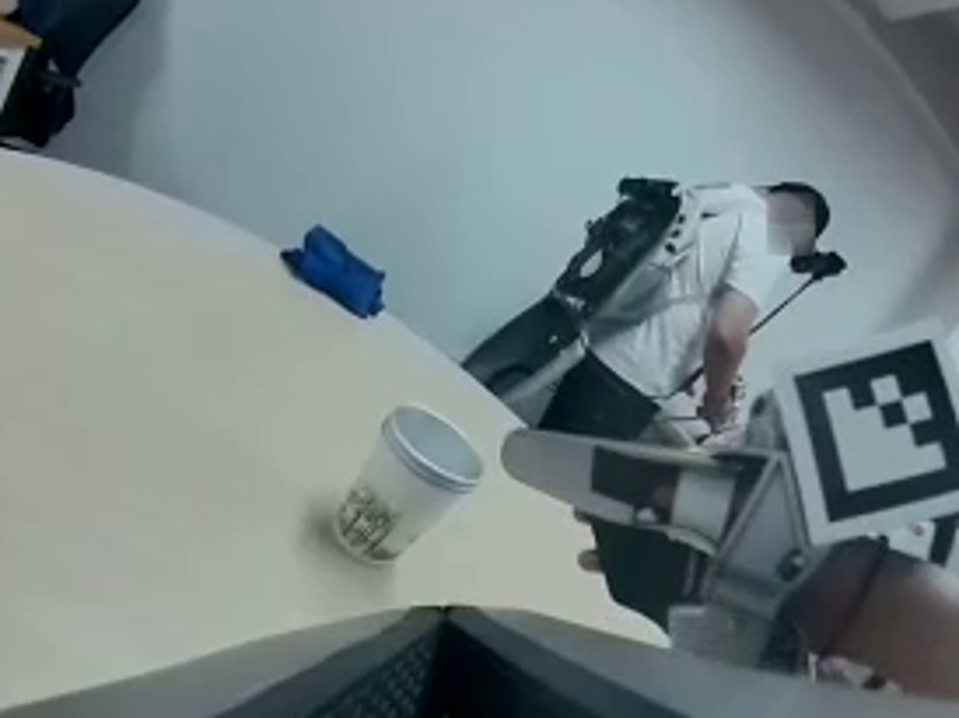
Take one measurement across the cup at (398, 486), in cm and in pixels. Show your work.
Actual span ≈ 5.9 cm
Edges: (369, 457), (436, 524)
Span in the image = √((436 − 369)² + (524 − 457)²) = 95 px
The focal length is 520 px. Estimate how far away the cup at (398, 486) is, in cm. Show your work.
Depth = focal length × actual span ÷ span in the image = 520 × 5.9 ÷ 95 = 32.3 cm
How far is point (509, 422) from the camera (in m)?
0.749
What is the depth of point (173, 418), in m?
0.328
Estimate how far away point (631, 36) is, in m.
1.585
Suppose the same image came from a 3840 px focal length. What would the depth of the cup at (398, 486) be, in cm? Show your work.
Depth = focal length × actual span ÷ span in the image = 3840 × 5.9 ÷ 95 = 238.5 cm
